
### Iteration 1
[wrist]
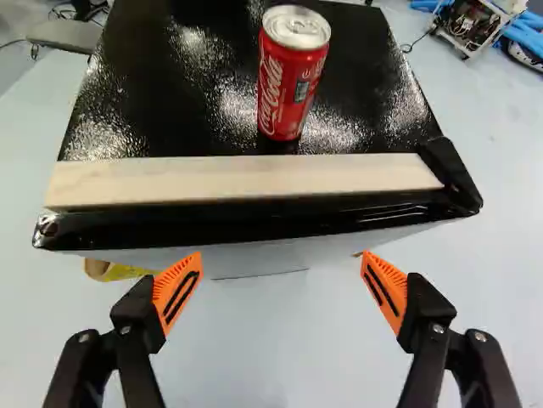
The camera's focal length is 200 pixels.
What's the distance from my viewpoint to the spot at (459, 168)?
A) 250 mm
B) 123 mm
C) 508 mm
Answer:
A
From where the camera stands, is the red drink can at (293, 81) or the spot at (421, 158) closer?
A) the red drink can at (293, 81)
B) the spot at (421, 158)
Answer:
A
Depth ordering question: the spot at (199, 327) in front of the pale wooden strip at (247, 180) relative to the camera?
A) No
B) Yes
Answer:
A
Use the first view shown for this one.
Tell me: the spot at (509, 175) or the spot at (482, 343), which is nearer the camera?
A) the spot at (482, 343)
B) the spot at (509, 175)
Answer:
A
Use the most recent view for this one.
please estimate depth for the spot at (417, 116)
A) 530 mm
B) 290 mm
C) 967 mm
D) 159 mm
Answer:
B

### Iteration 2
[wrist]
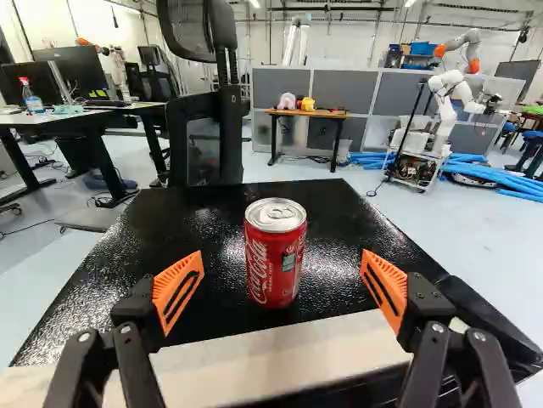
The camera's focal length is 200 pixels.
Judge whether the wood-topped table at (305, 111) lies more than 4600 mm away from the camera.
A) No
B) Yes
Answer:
A
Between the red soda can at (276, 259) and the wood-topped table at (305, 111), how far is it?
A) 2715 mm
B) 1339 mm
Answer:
A
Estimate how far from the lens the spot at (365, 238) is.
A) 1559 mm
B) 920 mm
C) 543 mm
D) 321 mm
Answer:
D
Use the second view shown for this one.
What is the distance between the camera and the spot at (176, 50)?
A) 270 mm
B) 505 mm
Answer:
B

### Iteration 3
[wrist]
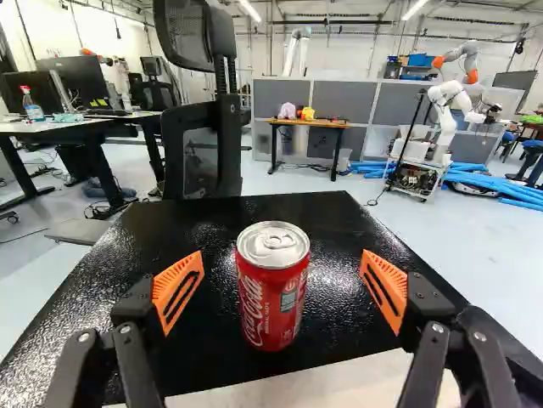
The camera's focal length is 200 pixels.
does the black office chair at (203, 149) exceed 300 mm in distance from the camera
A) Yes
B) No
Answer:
A
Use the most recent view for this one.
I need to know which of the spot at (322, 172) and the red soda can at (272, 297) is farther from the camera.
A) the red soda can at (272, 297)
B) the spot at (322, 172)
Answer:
B
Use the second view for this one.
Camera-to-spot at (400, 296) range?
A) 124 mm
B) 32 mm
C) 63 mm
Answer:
A
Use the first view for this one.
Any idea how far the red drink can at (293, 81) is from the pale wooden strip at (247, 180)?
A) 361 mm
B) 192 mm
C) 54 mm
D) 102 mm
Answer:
D
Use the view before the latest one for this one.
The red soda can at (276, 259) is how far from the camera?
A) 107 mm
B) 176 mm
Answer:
B
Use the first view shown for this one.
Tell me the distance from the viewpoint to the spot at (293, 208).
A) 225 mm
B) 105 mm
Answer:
A
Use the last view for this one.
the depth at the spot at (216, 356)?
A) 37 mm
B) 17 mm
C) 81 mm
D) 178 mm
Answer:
D
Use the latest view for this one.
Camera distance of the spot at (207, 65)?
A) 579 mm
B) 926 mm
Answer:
A
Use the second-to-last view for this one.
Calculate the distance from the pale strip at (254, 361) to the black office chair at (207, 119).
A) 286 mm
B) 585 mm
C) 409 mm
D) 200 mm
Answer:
B
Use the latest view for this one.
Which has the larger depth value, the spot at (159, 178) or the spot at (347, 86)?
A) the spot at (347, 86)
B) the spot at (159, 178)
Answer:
A
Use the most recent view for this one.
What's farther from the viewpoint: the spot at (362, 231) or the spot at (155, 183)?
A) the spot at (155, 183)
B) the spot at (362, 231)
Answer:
A
